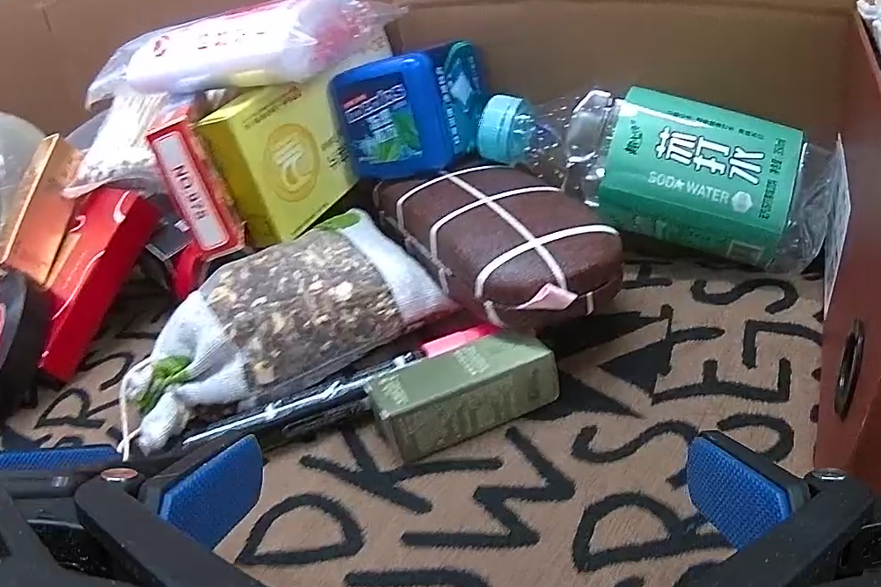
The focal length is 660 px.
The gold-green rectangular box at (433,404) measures 30 mm across.
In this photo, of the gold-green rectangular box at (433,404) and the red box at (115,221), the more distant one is the red box.
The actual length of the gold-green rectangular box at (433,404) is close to 64 mm.
